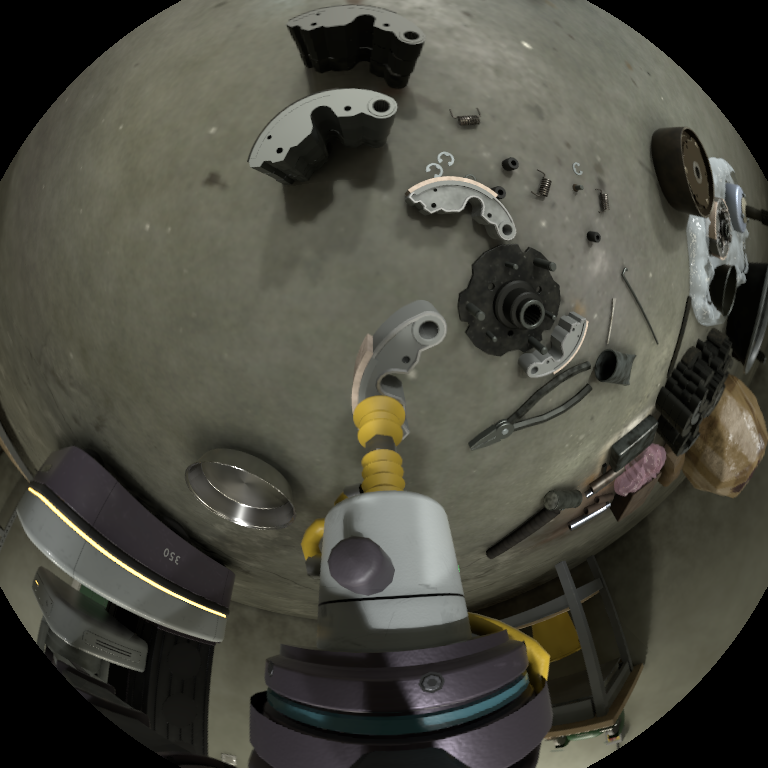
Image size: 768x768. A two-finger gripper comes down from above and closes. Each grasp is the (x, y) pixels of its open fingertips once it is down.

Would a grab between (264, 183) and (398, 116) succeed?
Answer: Yes

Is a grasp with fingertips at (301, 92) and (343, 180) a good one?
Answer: Yes

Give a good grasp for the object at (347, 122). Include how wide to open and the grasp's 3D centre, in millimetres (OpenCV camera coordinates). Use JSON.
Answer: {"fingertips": [[313, 88], [336, 186]], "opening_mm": 76, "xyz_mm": [-35, -146, 100]}

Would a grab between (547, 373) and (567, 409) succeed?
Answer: Yes

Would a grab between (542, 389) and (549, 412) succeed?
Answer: No

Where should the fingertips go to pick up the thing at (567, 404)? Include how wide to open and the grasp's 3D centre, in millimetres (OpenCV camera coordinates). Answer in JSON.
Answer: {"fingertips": [[532, 378], [543, 426]], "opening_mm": 82, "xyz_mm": [171, 23, 254]}

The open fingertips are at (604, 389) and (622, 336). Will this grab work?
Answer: Yes

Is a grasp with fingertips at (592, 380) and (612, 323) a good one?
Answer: No

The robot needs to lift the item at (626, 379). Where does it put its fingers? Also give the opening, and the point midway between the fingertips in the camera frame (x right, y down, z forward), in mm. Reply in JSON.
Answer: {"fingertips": [[608, 385], [628, 343]], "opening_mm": 58, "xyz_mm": [283, -23, 225]}

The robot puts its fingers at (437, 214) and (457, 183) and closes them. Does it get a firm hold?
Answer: No

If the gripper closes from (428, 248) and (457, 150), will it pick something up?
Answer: Yes

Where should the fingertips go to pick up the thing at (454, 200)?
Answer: [[453, 230], [469, 170]]

